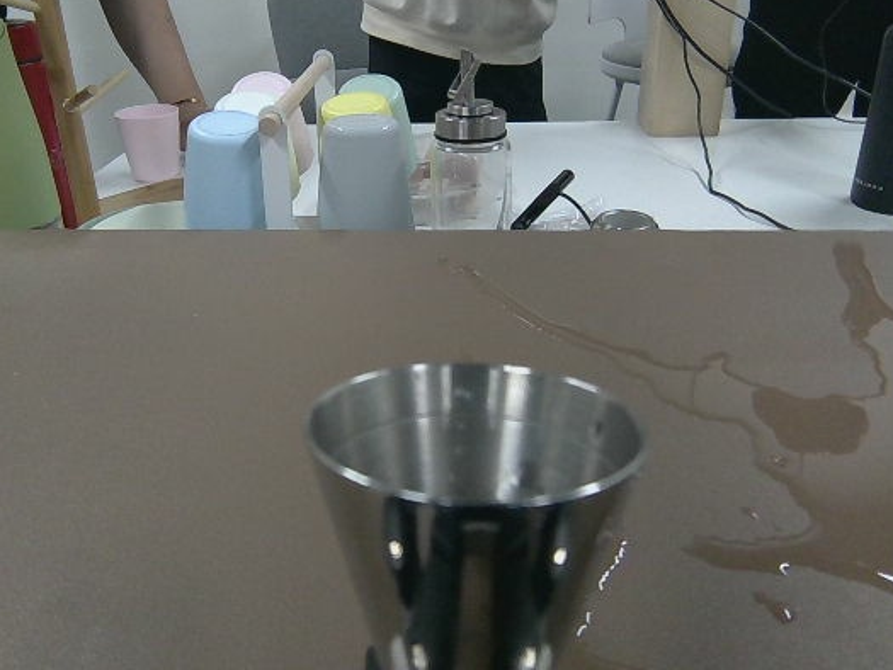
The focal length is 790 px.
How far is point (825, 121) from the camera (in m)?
1.122
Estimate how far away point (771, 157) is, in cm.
98.7
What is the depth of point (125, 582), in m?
0.257
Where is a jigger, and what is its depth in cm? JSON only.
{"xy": [426, 432], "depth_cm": 22.8}
